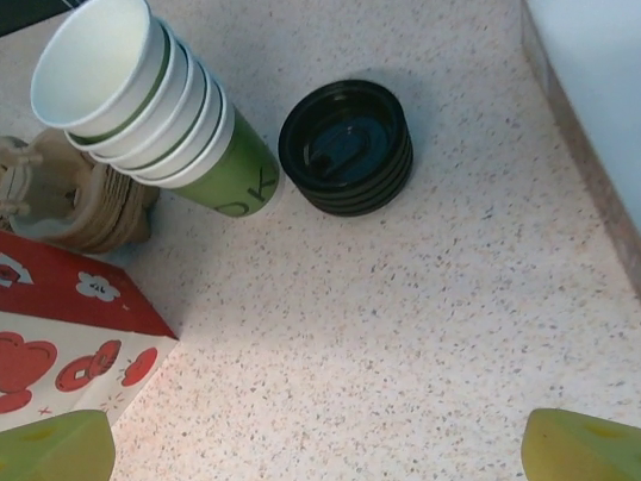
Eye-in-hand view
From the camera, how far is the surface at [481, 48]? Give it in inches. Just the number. 14.3
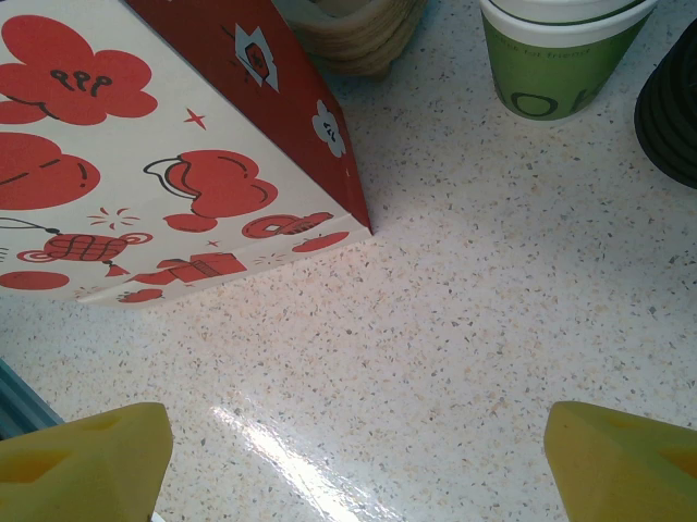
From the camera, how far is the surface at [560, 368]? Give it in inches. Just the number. 9.8
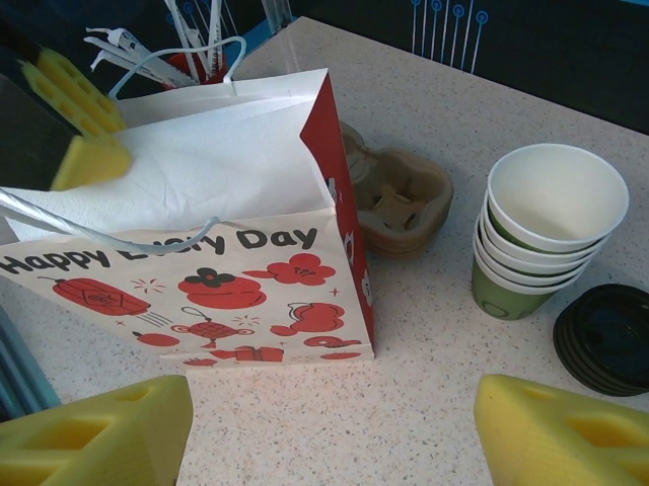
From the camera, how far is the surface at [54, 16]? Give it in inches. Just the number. 22.0
